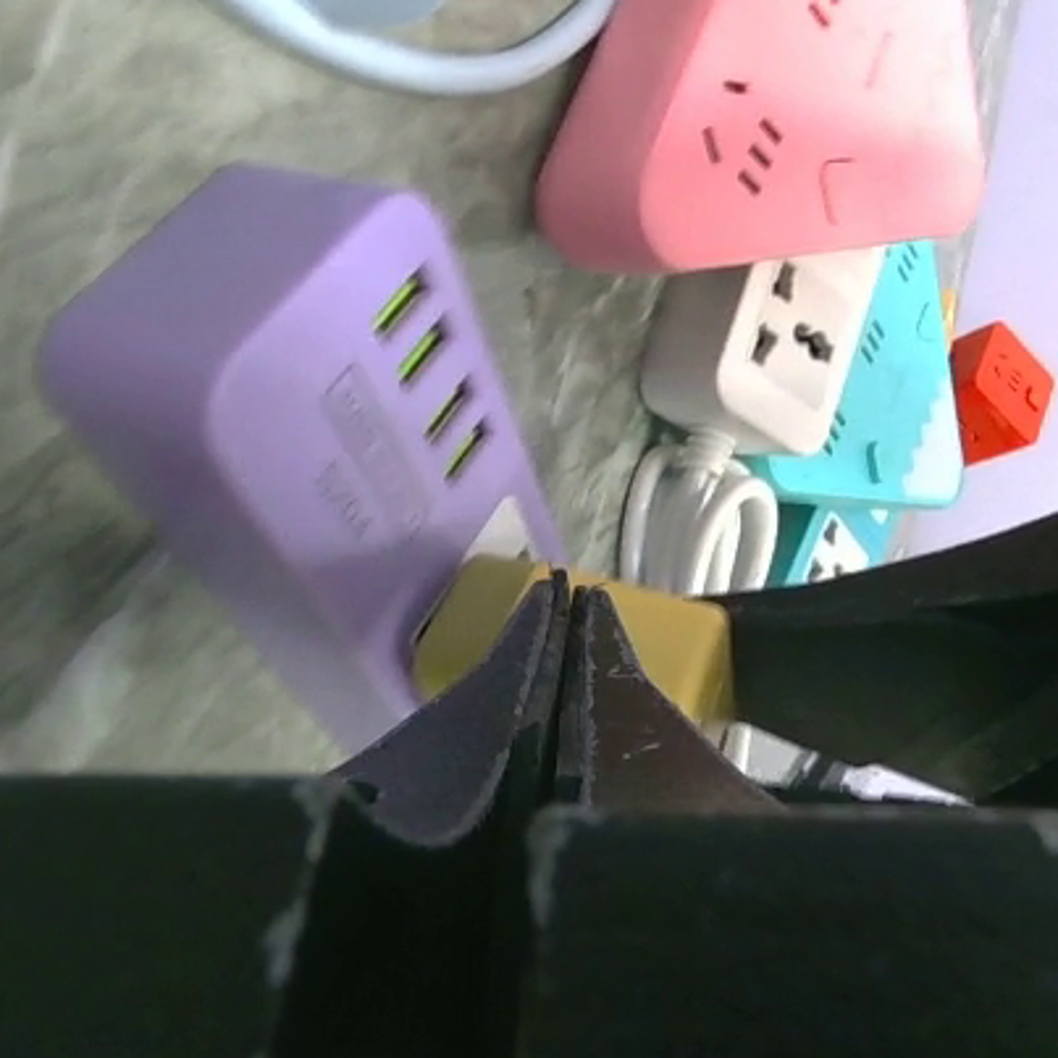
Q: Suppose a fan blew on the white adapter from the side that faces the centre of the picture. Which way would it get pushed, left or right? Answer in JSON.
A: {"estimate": "right"}
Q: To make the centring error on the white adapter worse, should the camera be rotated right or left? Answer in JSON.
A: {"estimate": "left"}
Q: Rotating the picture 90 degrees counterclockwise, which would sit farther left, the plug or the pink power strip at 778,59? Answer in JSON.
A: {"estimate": "the pink power strip"}
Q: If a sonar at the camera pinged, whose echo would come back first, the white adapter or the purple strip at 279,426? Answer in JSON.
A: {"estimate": "the purple strip"}
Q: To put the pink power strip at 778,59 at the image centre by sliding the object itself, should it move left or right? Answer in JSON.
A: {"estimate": "left"}
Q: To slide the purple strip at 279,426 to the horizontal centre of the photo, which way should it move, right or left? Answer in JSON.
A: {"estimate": "right"}
